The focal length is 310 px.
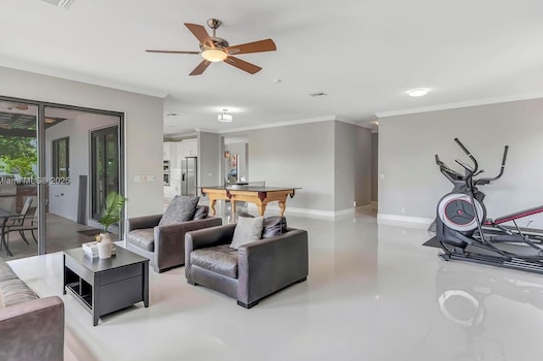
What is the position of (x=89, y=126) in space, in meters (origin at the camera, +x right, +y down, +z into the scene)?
(-2.93, -0.87, 4.93)

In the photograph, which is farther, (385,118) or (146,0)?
(385,118)

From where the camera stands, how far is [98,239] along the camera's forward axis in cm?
282

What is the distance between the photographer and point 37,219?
431 cm

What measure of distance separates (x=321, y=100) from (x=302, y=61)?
2.33 m

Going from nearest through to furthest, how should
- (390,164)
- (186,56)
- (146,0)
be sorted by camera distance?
(146,0)
(186,56)
(390,164)

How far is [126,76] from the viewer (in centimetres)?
462

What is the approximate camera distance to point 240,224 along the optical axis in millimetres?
3409

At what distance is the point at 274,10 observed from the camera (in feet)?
8.99

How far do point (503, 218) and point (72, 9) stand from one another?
5.63m

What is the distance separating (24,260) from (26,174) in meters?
1.16

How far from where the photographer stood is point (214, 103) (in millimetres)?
6560

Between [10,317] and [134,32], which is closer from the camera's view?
[10,317]

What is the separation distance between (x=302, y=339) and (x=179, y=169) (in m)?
10.3

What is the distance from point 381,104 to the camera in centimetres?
660

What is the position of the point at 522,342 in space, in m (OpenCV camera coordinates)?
(1.83, 1.19, 2.26)

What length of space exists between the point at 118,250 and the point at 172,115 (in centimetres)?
542

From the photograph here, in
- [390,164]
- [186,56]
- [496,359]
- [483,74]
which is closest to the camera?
[496,359]

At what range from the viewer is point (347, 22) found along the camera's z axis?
2950 millimetres

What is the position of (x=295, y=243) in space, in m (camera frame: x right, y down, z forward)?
(0.26, 0.67, 3.25)

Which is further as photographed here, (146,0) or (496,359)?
(146,0)

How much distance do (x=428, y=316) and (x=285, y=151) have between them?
6.73 meters

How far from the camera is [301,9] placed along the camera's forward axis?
2735 millimetres
